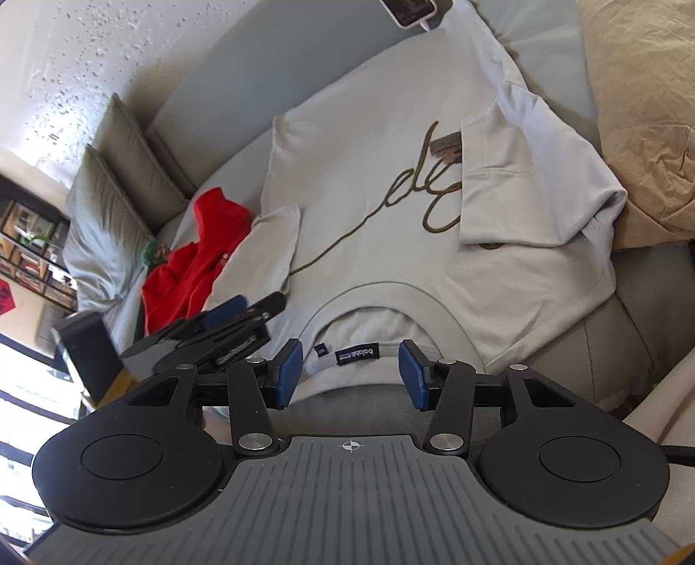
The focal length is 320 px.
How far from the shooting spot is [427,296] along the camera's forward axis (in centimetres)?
21.6

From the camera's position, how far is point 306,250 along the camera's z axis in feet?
1.112

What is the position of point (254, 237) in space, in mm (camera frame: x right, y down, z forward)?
(-127, -45, 399)

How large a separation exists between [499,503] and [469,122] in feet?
1.013

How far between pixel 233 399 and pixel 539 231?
0.201 metres

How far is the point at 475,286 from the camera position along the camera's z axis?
0.655 ft

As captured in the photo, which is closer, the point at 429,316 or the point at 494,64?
the point at 429,316

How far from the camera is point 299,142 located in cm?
51.7

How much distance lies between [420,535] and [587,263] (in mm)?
192

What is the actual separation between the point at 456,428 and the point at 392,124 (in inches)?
15.10

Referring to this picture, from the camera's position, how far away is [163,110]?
2.423ft

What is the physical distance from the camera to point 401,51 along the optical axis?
1.490ft

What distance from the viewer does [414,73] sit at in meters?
0.404

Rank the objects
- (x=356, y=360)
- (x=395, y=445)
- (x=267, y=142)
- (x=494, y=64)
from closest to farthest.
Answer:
(x=395, y=445)
(x=356, y=360)
(x=494, y=64)
(x=267, y=142)

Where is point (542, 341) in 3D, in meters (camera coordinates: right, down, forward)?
(0.108, 0.040, 0.162)

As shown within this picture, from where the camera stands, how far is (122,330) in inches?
29.42

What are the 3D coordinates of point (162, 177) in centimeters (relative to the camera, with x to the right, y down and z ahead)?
(-58.4, -29.0, 83.3)

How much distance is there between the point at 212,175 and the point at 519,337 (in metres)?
0.899

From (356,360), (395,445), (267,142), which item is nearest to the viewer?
(395,445)

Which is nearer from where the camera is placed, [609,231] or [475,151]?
[609,231]

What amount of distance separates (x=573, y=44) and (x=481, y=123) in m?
0.128

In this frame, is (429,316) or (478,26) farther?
(478,26)

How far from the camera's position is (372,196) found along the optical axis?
31.6 centimetres
